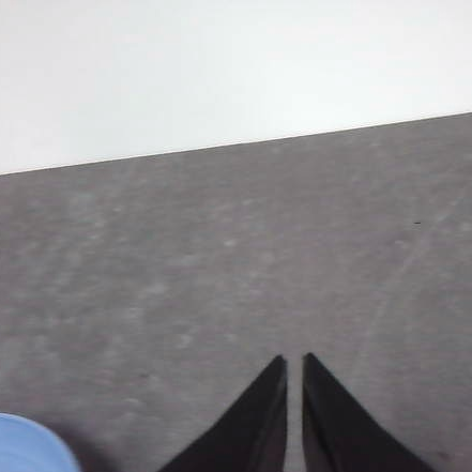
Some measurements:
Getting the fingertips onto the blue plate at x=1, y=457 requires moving 17.6 cm left, 14.7 cm down and 12.4 cm forward.
